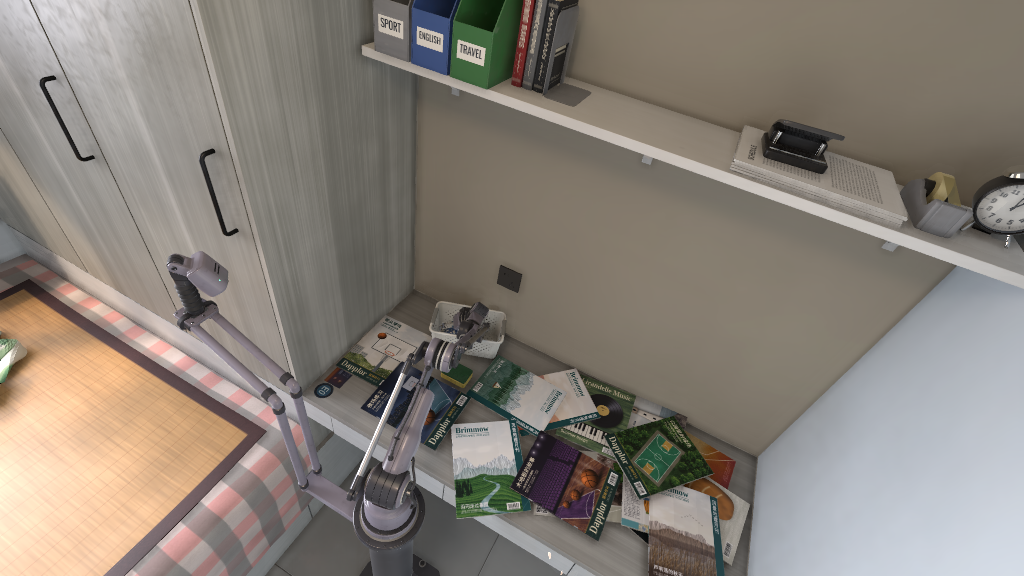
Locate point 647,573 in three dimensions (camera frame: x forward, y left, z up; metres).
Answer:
(1.242, -0.363, -0.766)

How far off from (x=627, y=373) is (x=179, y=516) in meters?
1.442

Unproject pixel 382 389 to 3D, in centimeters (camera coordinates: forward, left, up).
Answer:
(151.7, 42.4, -33.3)

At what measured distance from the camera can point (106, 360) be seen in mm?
1666

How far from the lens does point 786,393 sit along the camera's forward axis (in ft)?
4.500

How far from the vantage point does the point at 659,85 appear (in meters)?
1.065

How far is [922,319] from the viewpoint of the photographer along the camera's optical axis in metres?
1.031

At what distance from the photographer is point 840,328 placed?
1.189 metres

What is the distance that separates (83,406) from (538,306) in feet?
5.090

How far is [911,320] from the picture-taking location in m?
1.069

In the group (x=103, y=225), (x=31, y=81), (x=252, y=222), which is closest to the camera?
(x=252, y=222)

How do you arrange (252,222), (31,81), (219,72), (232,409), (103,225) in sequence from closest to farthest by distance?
(219,72), (252,222), (31,81), (103,225), (232,409)

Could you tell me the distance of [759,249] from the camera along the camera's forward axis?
1.170 meters

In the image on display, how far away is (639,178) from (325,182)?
80.8 cm

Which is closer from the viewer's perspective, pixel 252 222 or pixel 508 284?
pixel 252 222

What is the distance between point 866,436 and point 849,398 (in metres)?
0.159

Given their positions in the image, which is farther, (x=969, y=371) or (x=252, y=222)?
(x=252, y=222)

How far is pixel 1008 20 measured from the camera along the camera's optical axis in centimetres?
77.1

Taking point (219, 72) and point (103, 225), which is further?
point (103, 225)

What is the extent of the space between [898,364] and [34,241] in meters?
2.902

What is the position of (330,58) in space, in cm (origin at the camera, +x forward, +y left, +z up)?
(102.9, 40.3, 51.0)

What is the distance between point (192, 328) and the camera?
93.9 centimetres

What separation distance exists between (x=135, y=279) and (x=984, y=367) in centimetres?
223.4
